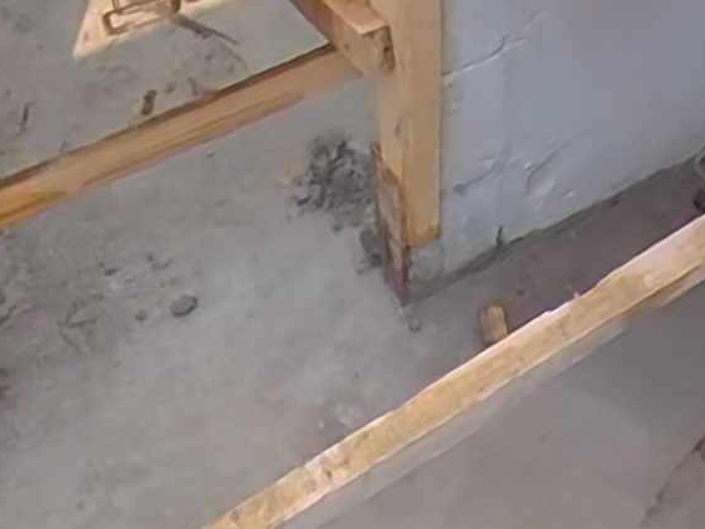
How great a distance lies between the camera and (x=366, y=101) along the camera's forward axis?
151.5 cm

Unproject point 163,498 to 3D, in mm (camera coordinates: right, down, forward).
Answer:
(-249, 307, 1183)

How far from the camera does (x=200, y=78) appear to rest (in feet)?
5.479

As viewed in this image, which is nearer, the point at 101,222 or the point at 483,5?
the point at 483,5

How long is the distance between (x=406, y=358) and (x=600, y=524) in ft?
1.125

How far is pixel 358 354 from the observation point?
4.295 ft

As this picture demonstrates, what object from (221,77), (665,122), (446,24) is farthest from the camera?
(221,77)

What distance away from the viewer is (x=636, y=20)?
114.5 cm

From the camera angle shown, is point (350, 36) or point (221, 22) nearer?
point (350, 36)

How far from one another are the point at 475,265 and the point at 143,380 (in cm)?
51.1

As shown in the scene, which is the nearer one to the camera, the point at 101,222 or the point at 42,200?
the point at 42,200

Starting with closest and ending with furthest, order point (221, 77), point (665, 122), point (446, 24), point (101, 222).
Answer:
point (446, 24) < point (665, 122) < point (101, 222) < point (221, 77)

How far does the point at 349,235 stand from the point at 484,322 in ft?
0.870

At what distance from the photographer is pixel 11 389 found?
129.7 centimetres

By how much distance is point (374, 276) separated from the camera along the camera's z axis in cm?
139.8

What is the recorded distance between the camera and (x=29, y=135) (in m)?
1.623

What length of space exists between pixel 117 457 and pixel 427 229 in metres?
0.523

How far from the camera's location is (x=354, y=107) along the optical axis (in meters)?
1.518

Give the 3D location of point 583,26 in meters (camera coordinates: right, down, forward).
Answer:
(0.281, -0.289, 1.104)

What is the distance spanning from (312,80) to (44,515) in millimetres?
663

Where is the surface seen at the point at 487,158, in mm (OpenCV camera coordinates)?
(176, -139, 1188)

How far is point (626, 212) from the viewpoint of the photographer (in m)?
1.405

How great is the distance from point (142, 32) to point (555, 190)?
0.899 meters
